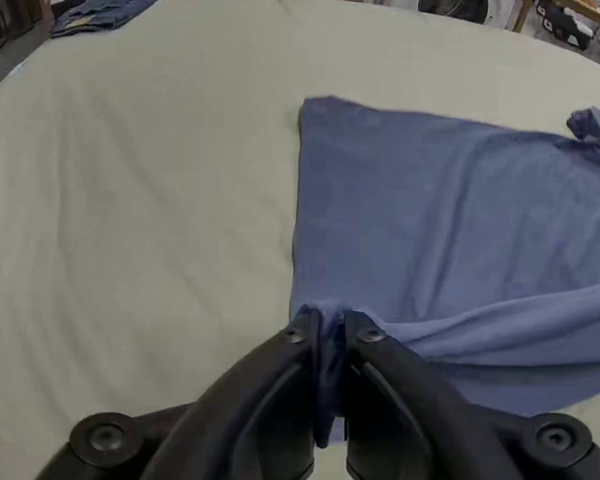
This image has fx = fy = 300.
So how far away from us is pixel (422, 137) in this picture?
30.9cm.
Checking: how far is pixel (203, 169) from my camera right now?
28.8cm.
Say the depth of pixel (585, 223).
25.5cm.
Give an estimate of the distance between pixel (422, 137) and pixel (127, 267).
32.4cm.
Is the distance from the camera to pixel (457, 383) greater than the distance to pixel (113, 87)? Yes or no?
No.
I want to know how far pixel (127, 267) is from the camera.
23.4cm.
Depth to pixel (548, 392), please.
15.3cm.
